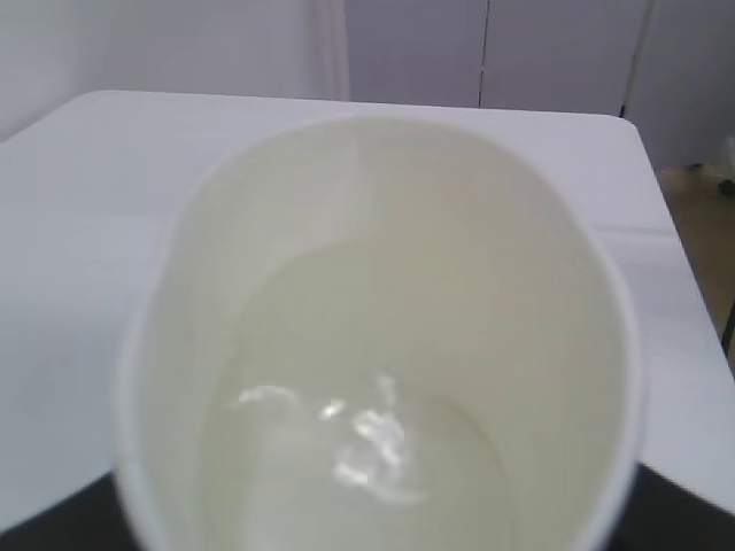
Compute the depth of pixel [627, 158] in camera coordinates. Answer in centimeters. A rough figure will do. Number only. 49
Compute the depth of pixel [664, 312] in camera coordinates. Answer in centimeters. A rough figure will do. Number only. 34
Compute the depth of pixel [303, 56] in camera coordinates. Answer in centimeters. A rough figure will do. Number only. 124
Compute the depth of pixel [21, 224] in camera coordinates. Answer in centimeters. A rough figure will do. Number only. 43
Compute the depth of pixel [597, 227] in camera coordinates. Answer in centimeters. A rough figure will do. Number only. 40
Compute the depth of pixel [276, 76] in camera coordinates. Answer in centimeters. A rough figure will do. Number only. 112
